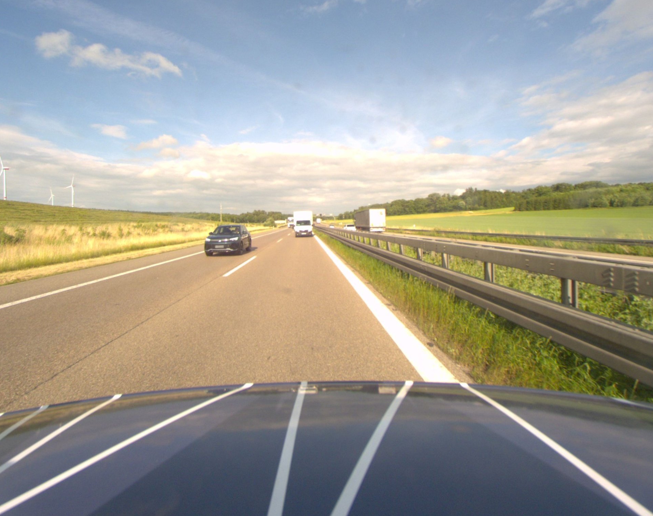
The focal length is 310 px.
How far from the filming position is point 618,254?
1676 centimetres

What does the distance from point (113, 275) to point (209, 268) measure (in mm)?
3406

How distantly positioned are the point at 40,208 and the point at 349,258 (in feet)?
241

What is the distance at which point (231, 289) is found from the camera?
26.3 ft

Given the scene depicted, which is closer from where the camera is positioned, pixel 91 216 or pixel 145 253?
pixel 145 253

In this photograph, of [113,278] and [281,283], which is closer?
[281,283]

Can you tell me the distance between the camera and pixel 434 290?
5269 mm

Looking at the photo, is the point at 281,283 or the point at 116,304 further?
the point at 281,283

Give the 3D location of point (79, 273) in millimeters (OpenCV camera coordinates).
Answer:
(-10021, 626, 12001)

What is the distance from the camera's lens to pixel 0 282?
393 inches

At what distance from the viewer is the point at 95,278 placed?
10.6 m

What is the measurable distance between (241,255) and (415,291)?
1142 cm

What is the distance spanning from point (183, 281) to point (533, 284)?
894cm

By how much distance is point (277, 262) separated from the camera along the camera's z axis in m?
13.4

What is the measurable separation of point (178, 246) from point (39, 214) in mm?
43611

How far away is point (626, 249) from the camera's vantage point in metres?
16.5

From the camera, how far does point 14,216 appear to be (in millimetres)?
42490

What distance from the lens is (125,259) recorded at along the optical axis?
635 inches

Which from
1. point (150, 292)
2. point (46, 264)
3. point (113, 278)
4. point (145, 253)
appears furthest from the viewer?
point (145, 253)

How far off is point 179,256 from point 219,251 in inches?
167

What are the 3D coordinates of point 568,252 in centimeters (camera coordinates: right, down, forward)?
(1306, -39, 1797)

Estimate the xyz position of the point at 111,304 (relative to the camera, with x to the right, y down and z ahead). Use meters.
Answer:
(-4.81, 1.04, 6.73)

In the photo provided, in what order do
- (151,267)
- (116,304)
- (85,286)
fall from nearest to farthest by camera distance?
(116,304), (85,286), (151,267)
